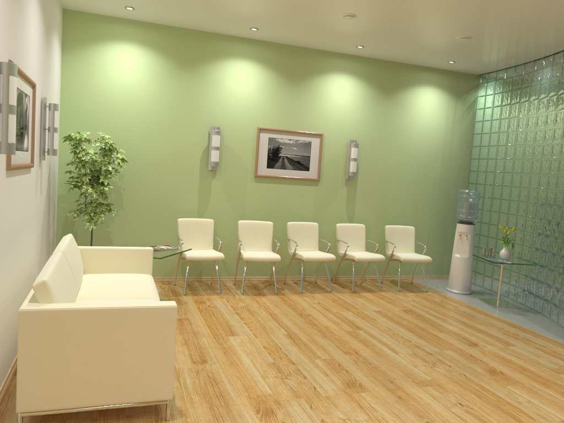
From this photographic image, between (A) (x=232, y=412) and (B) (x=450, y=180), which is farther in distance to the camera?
(B) (x=450, y=180)

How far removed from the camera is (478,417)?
3392mm

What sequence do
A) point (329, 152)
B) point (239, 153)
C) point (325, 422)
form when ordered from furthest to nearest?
point (329, 152) → point (239, 153) → point (325, 422)

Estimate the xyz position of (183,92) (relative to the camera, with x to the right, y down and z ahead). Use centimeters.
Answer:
(-129, -157, 643)

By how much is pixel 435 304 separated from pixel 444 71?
3.69 meters

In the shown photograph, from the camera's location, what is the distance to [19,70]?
3285 millimetres

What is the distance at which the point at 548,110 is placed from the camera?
6.38 meters

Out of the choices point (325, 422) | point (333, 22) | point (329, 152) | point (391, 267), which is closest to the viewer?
point (325, 422)

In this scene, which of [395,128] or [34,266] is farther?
[395,128]

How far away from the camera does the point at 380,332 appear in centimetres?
508

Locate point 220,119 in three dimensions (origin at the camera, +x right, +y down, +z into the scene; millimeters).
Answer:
(-840, -1244, 6625)

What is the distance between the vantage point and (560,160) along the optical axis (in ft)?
19.9

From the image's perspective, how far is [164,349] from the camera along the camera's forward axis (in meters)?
2.99

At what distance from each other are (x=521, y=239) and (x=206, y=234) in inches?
172

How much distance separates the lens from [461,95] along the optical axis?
7.83 m

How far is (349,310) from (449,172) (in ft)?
11.1

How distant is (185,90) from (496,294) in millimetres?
5323

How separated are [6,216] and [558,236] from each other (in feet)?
19.3

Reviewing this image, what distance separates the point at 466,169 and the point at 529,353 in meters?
3.90

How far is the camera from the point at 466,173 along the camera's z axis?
26.3 ft

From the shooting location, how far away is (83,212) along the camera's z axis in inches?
222

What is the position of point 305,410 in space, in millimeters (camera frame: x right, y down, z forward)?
(159, 1349, 3310)

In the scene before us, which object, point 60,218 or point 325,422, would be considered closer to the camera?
point 325,422
